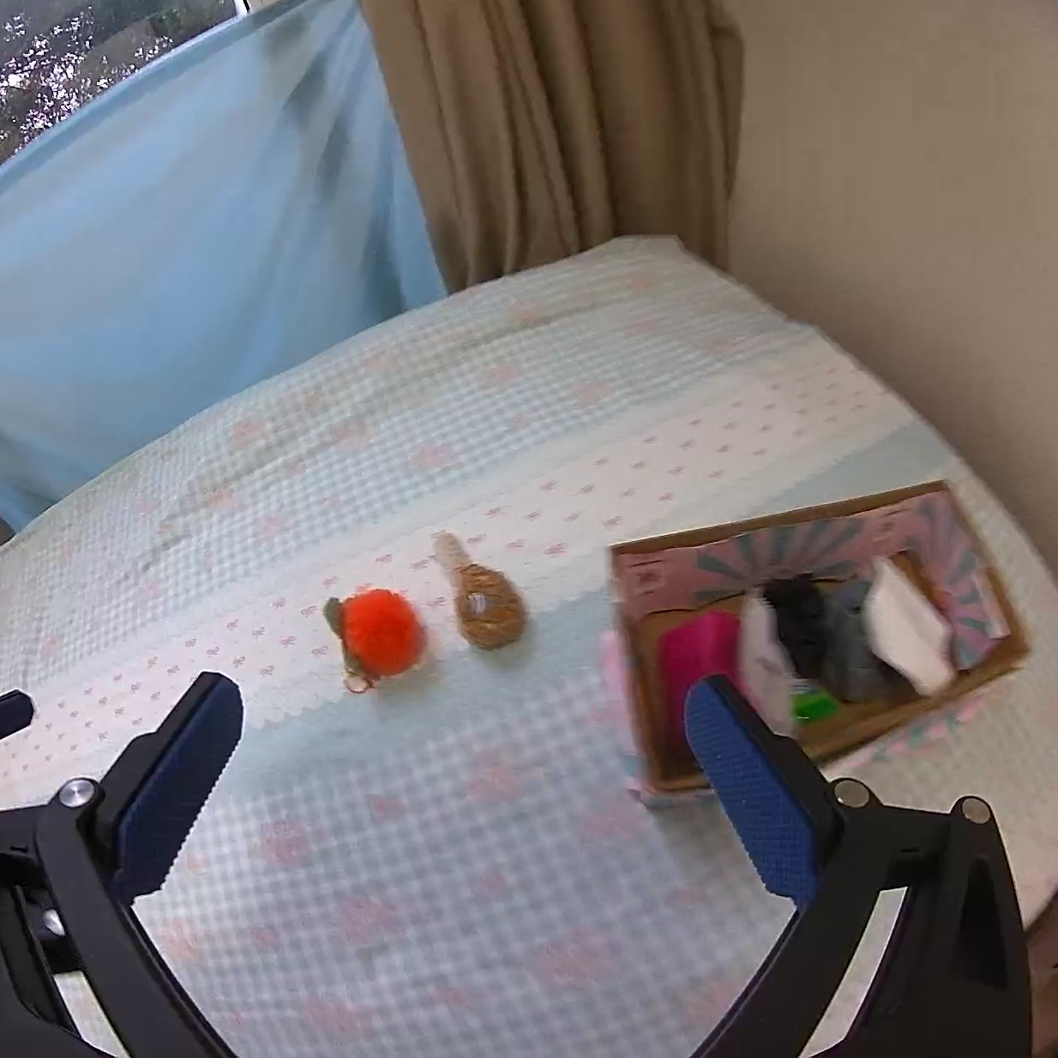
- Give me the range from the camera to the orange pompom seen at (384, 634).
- 17.2 inches.
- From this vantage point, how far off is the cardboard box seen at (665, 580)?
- 15.1 inches.
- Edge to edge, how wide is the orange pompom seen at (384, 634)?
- 2.6 inches.
